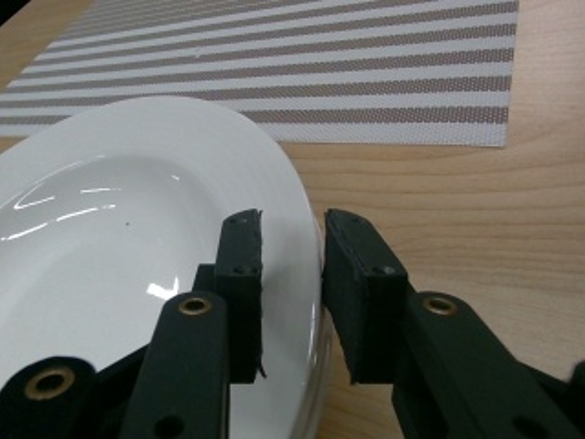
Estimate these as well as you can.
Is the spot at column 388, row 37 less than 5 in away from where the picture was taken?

no

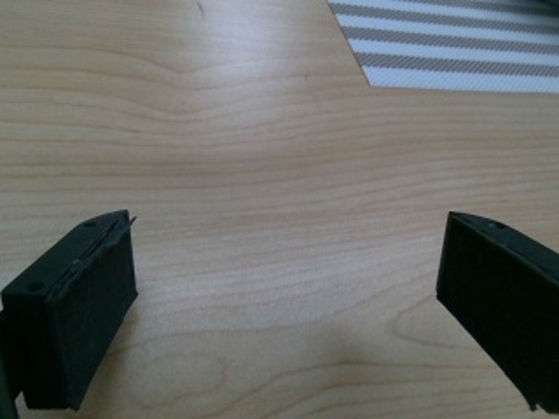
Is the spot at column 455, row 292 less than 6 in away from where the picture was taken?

yes

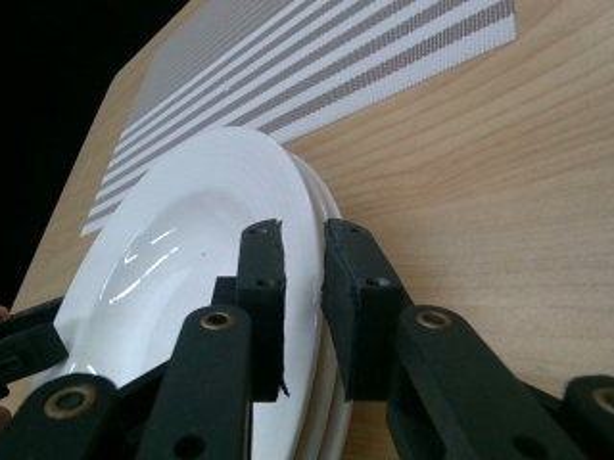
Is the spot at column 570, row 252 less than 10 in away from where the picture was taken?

yes

